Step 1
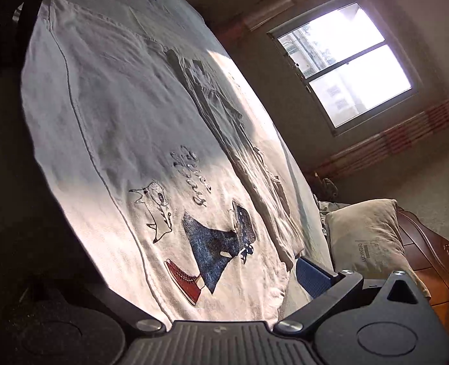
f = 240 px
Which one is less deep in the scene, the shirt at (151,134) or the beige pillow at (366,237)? The shirt
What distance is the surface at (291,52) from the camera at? About 2.439 m
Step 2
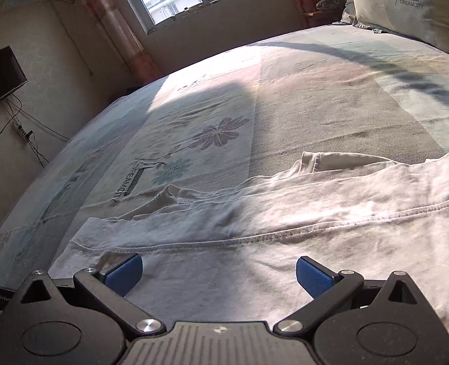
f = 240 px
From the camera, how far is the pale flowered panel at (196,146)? About 0.408 m
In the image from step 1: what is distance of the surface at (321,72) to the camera About 2.388 m
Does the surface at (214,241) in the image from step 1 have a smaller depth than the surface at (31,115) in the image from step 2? Yes
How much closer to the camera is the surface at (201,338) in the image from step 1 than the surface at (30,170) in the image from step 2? 1.401 m
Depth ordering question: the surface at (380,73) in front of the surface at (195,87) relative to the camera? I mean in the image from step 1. No
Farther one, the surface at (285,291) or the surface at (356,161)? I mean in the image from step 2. The surface at (356,161)
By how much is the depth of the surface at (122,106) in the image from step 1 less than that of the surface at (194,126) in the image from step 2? 0.277 m
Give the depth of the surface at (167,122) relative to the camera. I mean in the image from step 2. About 0.575 m
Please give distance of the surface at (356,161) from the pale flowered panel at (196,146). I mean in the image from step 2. About 0.267 m
